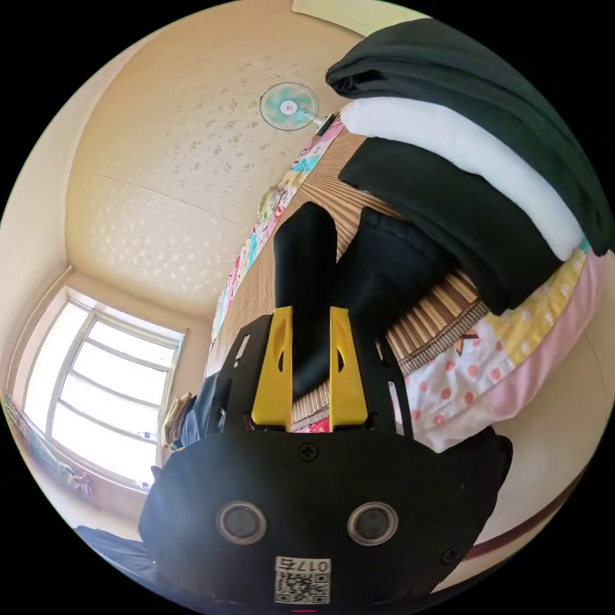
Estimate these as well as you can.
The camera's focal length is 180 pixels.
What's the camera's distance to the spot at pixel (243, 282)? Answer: ~39.5 inches
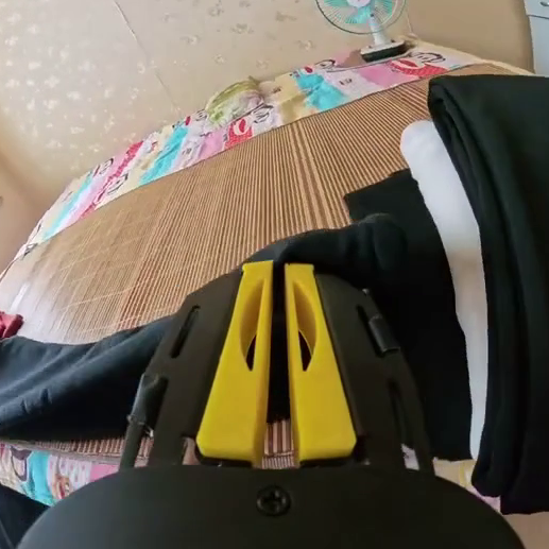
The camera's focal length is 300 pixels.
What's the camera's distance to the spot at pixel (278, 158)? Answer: ~26.7 inches
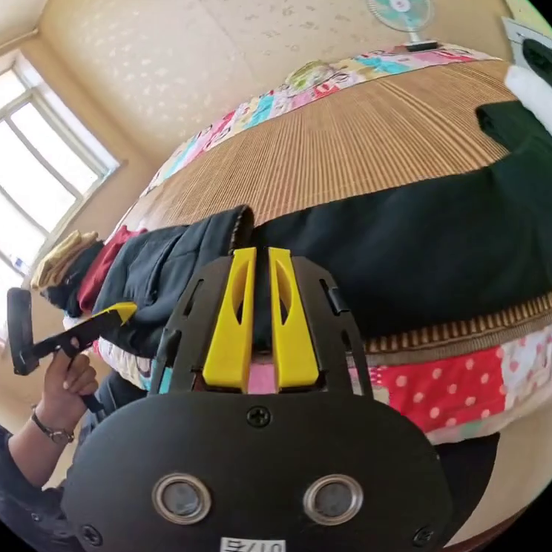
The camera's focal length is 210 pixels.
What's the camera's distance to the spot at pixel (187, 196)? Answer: ~24.1 inches
